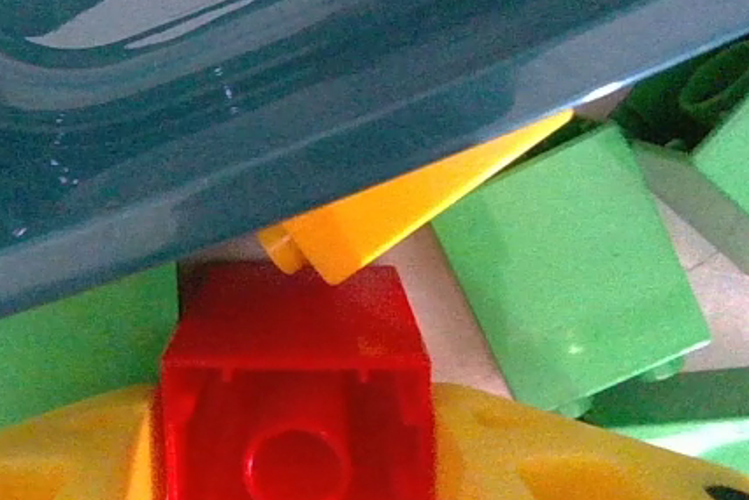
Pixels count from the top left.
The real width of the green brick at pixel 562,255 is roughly 3.0 cm.
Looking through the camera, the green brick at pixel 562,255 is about 10.2 cm away.
